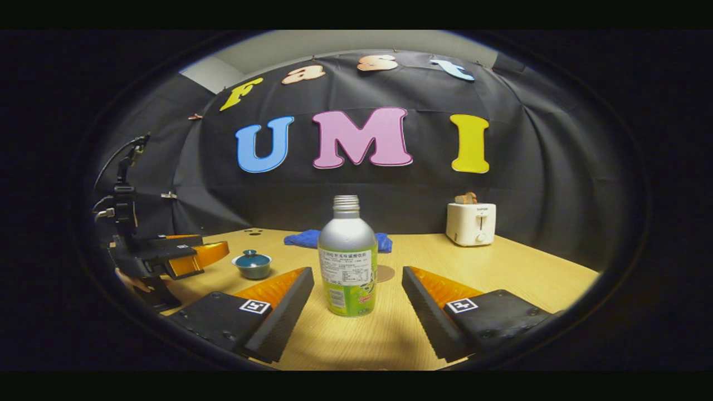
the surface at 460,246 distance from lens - 0.475m
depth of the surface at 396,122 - 0.576m
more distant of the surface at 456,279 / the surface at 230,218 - the surface at 230,218
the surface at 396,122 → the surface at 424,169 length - 0.224m
